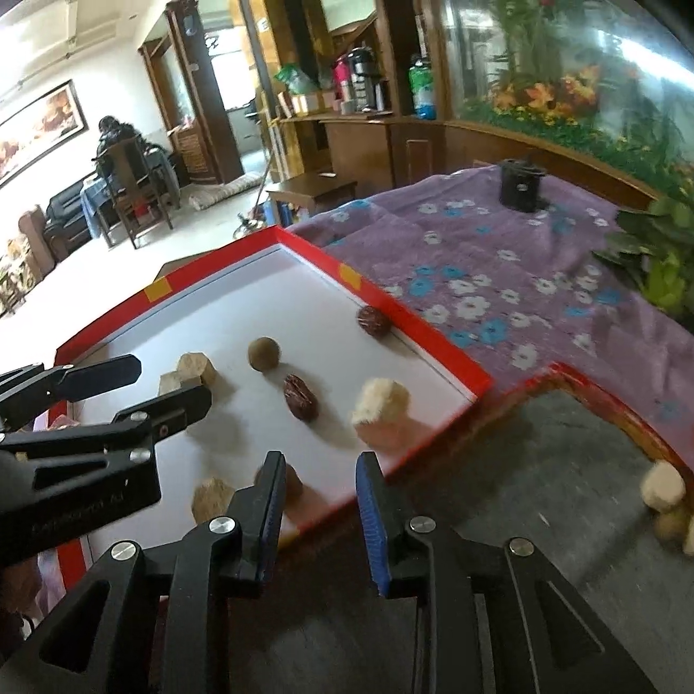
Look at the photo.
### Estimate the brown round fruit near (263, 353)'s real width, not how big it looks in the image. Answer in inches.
0.8 inches.

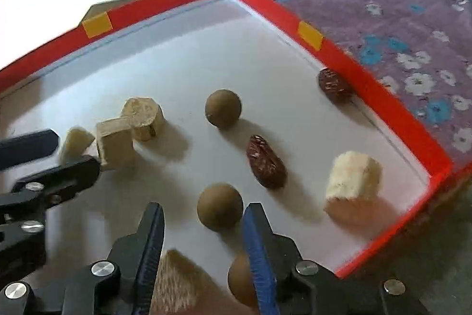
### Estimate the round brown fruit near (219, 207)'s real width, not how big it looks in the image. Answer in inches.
0.9 inches.

